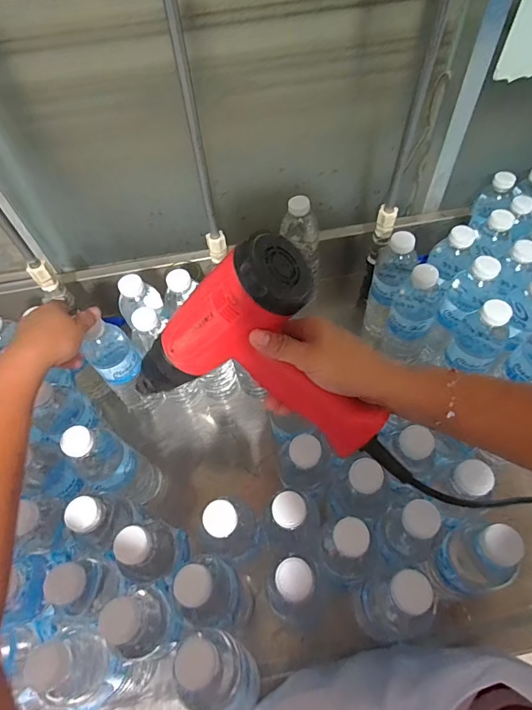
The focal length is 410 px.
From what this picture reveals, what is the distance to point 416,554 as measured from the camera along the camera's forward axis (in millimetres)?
460

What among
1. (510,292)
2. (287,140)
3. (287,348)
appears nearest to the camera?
(287,348)

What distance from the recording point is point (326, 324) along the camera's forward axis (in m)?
0.338

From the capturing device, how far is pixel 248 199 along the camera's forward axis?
706mm

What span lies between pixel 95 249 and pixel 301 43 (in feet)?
1.738

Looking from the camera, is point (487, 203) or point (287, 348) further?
point (487, 203)

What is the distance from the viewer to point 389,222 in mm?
579

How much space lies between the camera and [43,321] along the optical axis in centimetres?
38.5

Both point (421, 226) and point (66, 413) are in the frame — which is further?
point (421, 226)

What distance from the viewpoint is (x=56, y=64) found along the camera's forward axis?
0.650m

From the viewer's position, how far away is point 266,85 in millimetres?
770

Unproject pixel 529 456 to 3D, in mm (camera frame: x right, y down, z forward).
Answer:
(195, 76, 302)

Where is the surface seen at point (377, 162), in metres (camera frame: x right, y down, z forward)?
(0.187, -0.324, 0.679)

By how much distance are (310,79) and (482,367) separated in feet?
2.055

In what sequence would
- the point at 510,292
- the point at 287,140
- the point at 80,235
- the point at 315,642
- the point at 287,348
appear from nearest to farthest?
the point at 287,348, the point at 315,642, the point at 510,292, the point at 287,140, the point at 80,235

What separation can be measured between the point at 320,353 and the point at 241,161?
48.1 centimetres

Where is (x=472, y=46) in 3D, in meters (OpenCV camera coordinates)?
(0.271, -0.405, 0.528)

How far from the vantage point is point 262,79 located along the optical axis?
762 millimetres

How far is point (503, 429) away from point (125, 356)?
1.462 feet

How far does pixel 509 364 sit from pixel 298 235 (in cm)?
33.9

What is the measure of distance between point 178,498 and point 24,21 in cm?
77.1

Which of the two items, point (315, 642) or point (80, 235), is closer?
point (315, 642)

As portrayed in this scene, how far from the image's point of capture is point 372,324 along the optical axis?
66.7cm
